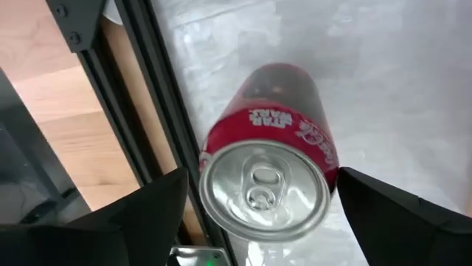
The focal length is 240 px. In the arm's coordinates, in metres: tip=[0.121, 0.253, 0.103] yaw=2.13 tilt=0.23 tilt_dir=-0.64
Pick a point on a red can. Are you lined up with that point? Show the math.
Red can: at (266, 185)
Where the gripper would land: (260, 176)
Error right in the image ≈ 0.004 m
Error up in the image ≈ 0.006 m (measured in the arm's xy plane; from this camera angle, the point appears below the landing spot)
Image right, in the arm's axes = (cos(yaw), sin(yaw)) = (cos(2.13), sin(2.13)) = (-0.531, 0.848)
Image up, in the arm's axes = (-sin(yaw), cos(yaw)) = (-0.848, -0.531)
Move = error right · image right + error up · image up = 0.004 · (-0.531, 0.848) + 0.006 · (-0.848, -0.531) = (-0.007, 0.000) m
Goal = tip + move = (0.121, 0.253) + (-0.007, 0.000) = (0.114, 0.253) m
Length of the move = √((-0.007)² + 0.000²) = 0.007 m
Lined up (within 0.02 m)? 0.007 < 0.02, so yes
